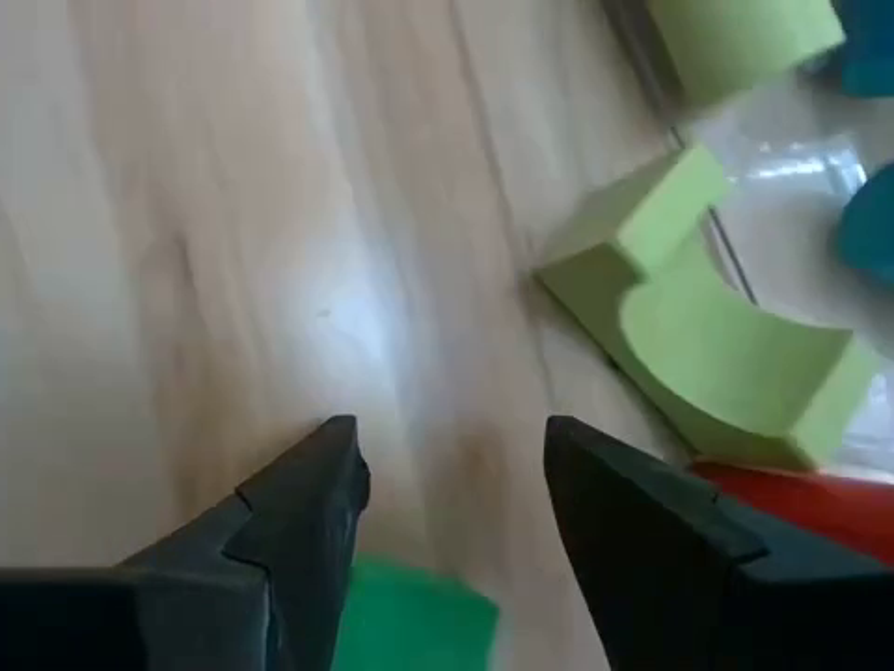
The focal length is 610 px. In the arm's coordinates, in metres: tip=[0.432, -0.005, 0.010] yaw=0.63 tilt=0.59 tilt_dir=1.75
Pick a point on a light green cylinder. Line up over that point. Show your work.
Light green cylinder: at (736, 40)
Where the gripper would land: (441, 440)
Error right in the picture ~ 0.053 m
Error up in the picture ~ 0.080 m
Picture right, in the arm's axes = (cos(yaw), sin(yaw)) = (cos(0.63), sin(0.63)) = (0.808, 0.589)
Picture up, in the arm's axes = (-sin(yaw), cos(yaw)) = (-0.589, 0.808)
Move = error right * picture right + error up * picture up = 0.053 * (0.808, 0.589) + 0.080 * (-0.589, 0.808) = (-0.004, 0.096) m
Target = tip + move = (0.432, -0.005) + (-0.004, 0.096) = (0.428, 0.091) m
Distance to move = sqrt((-0.004)**2 + 0.096**2) = 0.096 m
Lined up to begin with (within 0.02 m)? 0.096 >= 0.02, so no
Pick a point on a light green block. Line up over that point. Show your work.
Light green block: at (753, 379)
Where the gripper would land: (441, 440)
Error right in the picture ~ 0.055 m
Error up in the picture ~ 0.012 m
Picture right, in the arm's axes = (cos(yaw), sin(yaw)) = (cos(0.63), sin(0.63)) = (0.808, 0.589)
Picture up, in the arm's axes = (-sin(yaw), cos(yaw)) = (-0.589, 0.808)
Move = error right * picture right + error up * picture up = 0.055 * (0.808, 0.589) + 0.012 * (-0.589, 0.808) = (0.037, 0.042) m
Target = tip + move = (0.432, -0.005) + (0.037, 0.042) = (0.469, 0.037) m
Distance to move = sqrt(0.037**2 + 0.042**2) = 0.056 m
Lined up to begin with (within 0.02 m)? 0.056 >= 0.02, so no
